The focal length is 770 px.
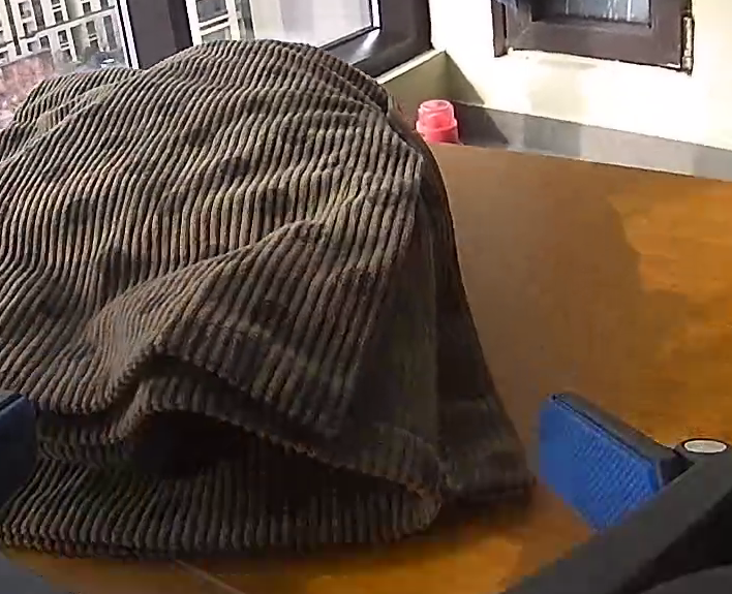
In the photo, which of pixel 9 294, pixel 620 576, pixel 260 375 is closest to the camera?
pixel 620 576

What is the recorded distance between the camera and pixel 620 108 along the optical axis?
4.858 ft

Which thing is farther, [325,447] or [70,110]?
[70,110]

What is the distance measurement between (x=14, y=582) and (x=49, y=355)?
0.464 feet

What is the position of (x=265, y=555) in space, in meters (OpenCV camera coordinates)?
(-0.023, 0.064, 0.181)

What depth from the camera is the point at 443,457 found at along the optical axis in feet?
0.619

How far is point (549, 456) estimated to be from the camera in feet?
0.411

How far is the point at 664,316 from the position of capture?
0.246 meters

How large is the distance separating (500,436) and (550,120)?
148.7 cm

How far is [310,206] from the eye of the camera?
216 millimetres

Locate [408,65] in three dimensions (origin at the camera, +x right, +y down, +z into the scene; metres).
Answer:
(0.095, -0.479, 1.562)

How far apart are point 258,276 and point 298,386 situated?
32 millimetres

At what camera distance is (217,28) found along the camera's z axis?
1.368 m

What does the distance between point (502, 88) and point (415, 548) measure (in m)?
1.545

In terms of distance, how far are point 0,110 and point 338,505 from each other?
101.3 cm

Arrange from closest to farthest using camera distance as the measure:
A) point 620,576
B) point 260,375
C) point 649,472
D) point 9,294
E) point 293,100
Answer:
point 620,576, point 649,472, point 260,375, point 9,294, point 293,100

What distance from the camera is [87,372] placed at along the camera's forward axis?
18.2 centimetres

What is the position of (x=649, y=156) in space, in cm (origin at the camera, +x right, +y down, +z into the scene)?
(58.4, -27.4, 148.7)

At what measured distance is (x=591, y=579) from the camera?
0.218ft

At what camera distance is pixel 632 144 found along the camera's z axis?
4.912 ft

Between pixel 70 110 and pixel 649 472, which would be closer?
pixel 649 472

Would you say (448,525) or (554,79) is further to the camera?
(554,79)

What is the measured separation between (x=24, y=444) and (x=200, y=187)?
0.409 feet
